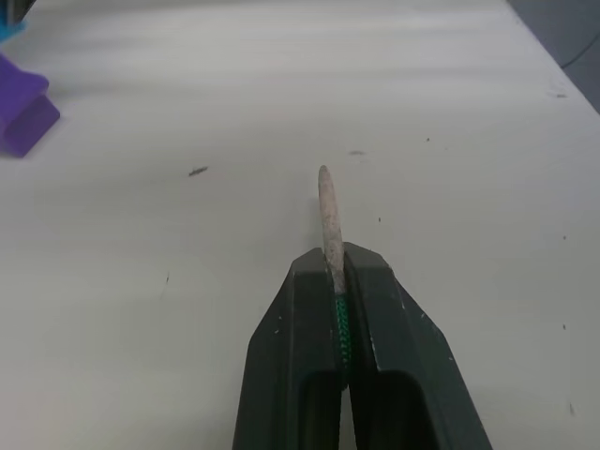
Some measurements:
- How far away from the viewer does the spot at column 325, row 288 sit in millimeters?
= 71
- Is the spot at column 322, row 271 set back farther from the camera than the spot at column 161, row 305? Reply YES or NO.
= NO
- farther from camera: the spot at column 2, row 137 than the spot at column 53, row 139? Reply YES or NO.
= NO
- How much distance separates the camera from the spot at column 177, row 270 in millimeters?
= 113
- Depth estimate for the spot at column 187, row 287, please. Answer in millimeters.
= 108
